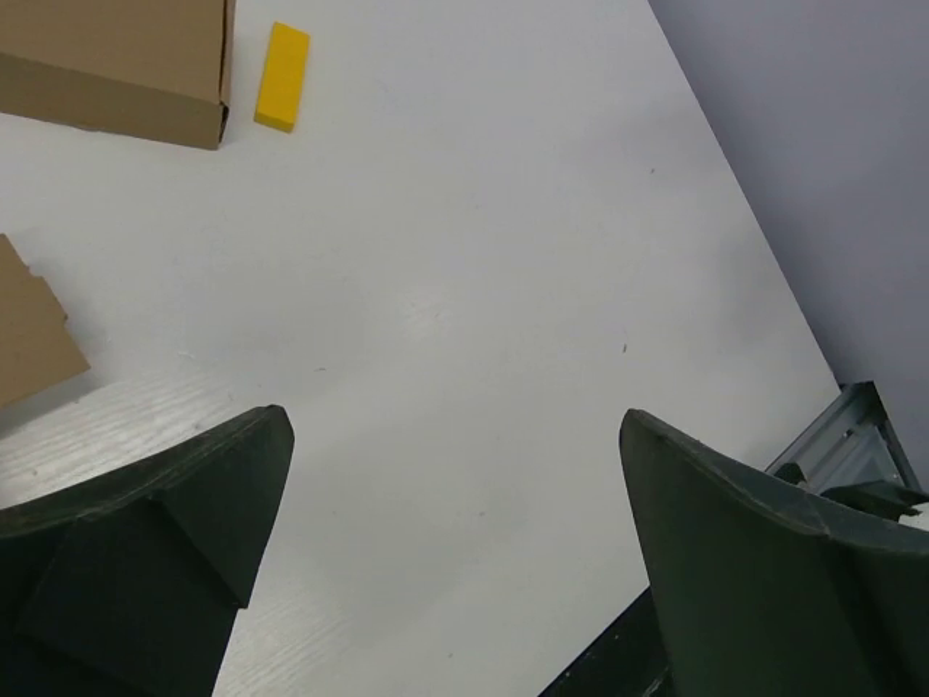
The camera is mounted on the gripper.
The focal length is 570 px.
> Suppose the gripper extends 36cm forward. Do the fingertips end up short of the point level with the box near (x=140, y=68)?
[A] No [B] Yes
[A]
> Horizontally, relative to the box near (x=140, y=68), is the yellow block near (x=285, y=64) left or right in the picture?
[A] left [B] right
[B]
